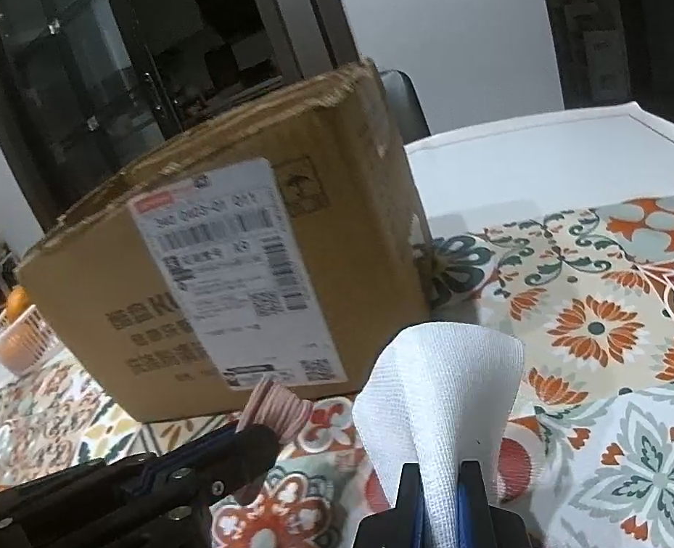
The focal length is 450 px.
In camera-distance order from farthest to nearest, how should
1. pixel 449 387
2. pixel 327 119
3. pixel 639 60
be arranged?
pixel 639 60, pixel 327 119, pixel 449 387

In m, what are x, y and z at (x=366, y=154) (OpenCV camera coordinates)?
(0.011, -0.049, 0.180)

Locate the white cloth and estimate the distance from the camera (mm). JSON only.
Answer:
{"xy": [443, 395], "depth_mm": 113}

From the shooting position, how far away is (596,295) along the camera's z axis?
0.230 metres

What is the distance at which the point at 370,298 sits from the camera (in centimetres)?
19.7

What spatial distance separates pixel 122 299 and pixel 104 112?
1.732 metres

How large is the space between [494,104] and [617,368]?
127.6 cm

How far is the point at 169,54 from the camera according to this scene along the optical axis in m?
3.357

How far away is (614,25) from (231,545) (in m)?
3.672

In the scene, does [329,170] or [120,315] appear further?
[120,315]

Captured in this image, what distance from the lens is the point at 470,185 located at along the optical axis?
41.6 centimetres

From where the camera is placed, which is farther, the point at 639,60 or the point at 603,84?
the point at 603,84

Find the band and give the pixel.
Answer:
[276,414]

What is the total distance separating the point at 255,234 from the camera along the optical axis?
7.37 inches

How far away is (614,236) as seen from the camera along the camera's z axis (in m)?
0.270

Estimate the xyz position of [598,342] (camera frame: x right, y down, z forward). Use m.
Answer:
(0.134, 0.032, 0.201)

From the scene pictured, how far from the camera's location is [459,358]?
122mm

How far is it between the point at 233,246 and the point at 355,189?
59mm

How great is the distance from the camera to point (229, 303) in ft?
0.693
